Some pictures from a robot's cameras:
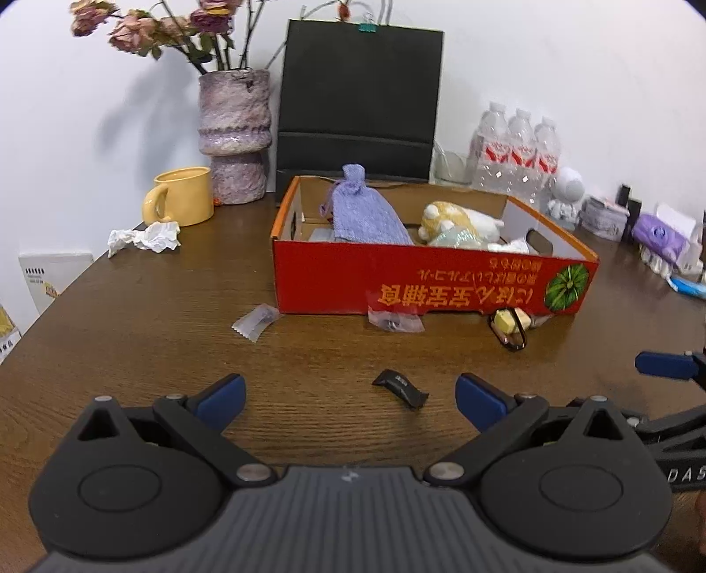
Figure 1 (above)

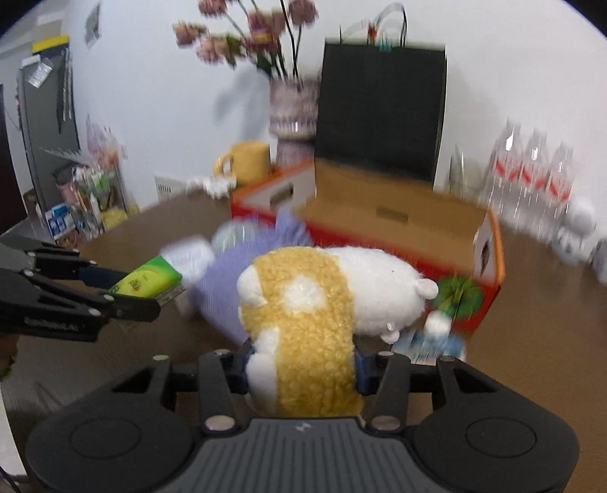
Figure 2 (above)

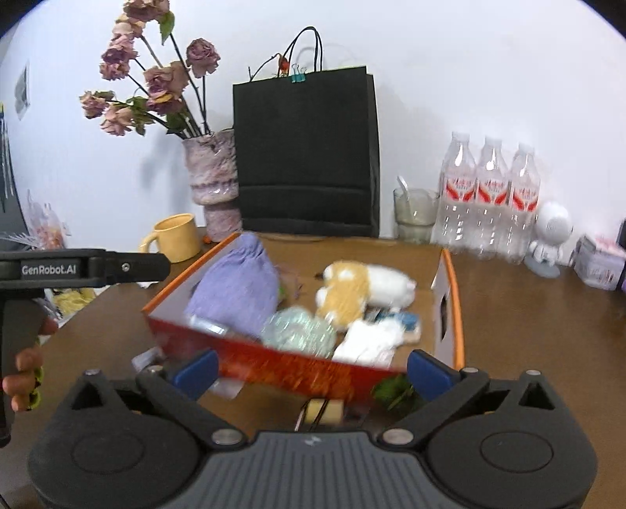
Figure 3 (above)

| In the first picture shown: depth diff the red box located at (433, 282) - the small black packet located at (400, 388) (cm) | 5.9 |
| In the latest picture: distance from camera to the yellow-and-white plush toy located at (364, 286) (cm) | 35.1 |
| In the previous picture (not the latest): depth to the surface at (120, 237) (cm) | 42.4 |
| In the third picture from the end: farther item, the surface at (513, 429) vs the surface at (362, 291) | surface at (362, 291) |
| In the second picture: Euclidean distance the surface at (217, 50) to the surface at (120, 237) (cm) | 43.1 |
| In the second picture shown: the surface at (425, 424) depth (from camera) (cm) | 5.3 |
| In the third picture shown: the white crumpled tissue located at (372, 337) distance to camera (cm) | 27.9 |
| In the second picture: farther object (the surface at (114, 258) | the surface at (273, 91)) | surface at (273, 91) |
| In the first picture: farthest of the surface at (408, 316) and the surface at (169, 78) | surface at (169, 78) |
